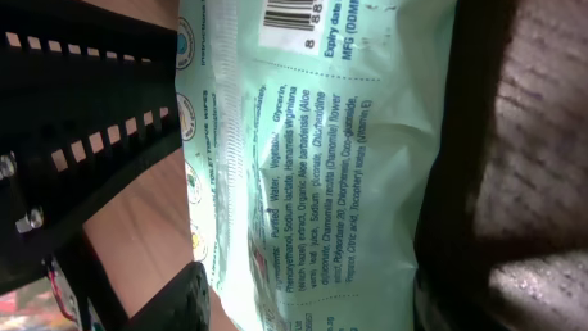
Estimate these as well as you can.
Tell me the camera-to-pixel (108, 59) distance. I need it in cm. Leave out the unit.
10.5
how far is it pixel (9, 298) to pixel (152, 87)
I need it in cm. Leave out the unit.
40.7
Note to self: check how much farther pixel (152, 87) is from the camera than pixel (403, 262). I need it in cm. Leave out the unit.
3.0
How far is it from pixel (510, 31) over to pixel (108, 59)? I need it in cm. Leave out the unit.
9.1
